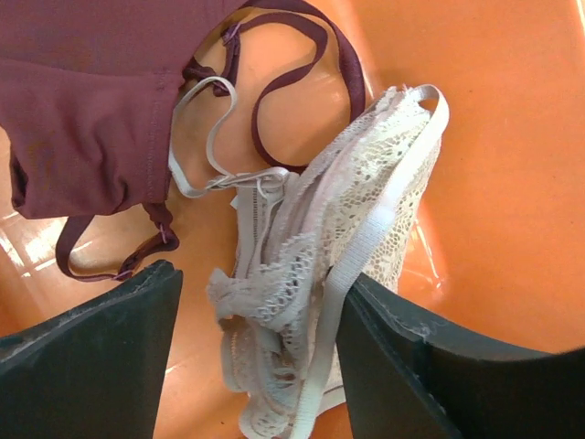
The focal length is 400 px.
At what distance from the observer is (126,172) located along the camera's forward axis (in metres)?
0.14

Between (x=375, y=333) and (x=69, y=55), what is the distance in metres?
0.13

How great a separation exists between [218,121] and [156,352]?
0.409 feet

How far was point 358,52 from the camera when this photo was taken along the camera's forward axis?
0.23m

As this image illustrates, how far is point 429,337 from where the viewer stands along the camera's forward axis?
0.08 meters

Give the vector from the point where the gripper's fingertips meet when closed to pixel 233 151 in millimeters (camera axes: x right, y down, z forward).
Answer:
(-16, -53, 56)

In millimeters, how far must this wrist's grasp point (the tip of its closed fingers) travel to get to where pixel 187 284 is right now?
68

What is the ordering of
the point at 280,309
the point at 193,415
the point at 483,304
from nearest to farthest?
the point at 280,309 < the point at 193,415 < the point at 483,304

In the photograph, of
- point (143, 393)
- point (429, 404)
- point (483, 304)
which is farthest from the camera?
point (483, 304)

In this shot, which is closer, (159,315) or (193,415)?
(159,315)

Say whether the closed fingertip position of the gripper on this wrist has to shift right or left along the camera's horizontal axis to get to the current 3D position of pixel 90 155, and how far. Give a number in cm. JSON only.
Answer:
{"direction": "left", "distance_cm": 5.4}

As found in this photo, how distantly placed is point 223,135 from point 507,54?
0.13 metres

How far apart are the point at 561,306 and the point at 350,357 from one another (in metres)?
0.15

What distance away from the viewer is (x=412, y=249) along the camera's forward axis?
25.5 cm

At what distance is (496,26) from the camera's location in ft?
0.56

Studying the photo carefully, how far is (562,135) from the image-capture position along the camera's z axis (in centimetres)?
17.1

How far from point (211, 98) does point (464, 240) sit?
0.16m

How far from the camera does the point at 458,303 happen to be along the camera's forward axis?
253 millimetres

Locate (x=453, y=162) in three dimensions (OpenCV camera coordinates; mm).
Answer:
(85, -30, 218)

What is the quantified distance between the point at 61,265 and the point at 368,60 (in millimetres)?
193

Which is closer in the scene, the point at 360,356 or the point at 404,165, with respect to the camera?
the point at 360,356

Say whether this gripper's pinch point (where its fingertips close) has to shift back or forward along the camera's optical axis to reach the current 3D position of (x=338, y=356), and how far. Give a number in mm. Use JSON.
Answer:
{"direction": "back", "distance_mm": 18}

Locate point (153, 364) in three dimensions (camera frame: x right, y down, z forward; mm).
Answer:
(-39, 41, 109)

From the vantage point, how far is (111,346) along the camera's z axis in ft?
0.26

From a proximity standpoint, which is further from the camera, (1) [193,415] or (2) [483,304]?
(2) [483,304]

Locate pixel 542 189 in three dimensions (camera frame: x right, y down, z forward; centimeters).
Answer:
(11.3, -1.3, 18.8)

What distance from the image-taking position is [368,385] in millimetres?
98
